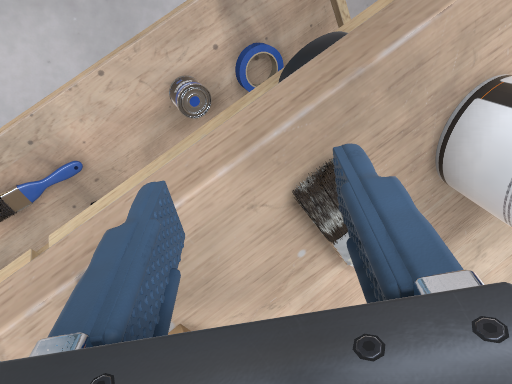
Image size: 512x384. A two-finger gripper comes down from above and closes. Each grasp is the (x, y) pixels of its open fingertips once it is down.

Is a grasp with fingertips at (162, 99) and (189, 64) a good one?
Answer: No

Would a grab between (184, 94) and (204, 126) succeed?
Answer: No

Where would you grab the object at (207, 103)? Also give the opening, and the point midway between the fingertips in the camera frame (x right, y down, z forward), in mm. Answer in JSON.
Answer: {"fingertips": [[176, 112], [205, 82]], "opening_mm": 90, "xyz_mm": [-139, -202, 816]}

